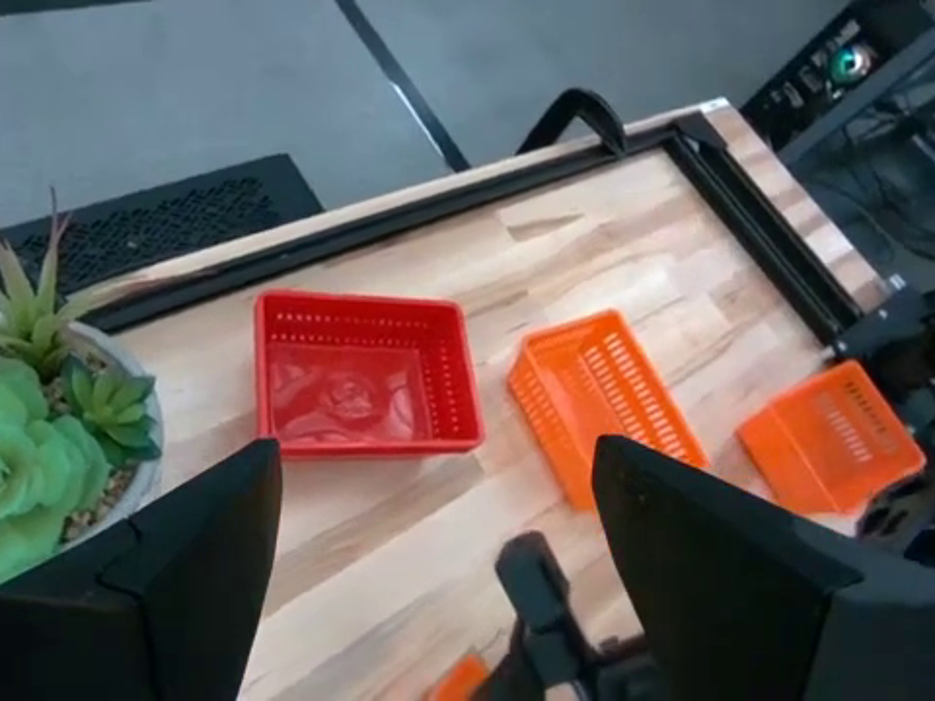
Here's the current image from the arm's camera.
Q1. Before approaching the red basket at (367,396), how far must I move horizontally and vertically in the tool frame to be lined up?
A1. Left by 0.022 metres; down by 0.141 metres.

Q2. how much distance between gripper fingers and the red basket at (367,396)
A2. About 0.382 metres.

